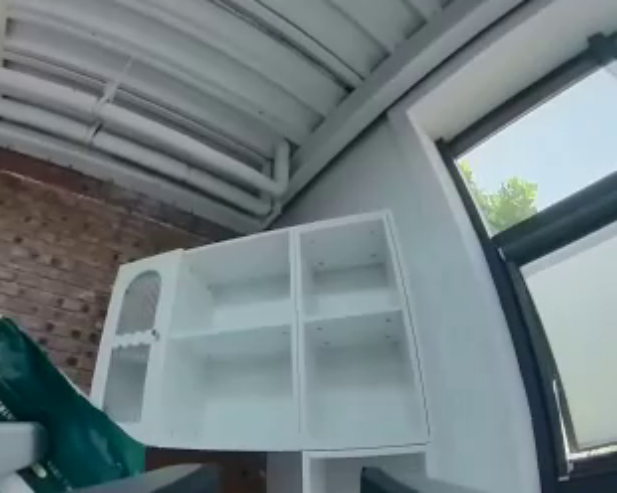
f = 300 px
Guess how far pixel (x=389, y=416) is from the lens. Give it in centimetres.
That's 76.0 centimetres.

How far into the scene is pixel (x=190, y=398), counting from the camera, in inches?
It's about 32.4 inches away.

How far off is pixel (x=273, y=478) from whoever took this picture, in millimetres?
1116 millimetres or so.

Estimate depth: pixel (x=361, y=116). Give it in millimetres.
Looks like 1514 millimetres.

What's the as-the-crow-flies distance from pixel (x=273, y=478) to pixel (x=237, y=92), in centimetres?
Looks like 197.8 centimetres.

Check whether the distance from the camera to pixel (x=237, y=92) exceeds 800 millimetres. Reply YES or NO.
YES

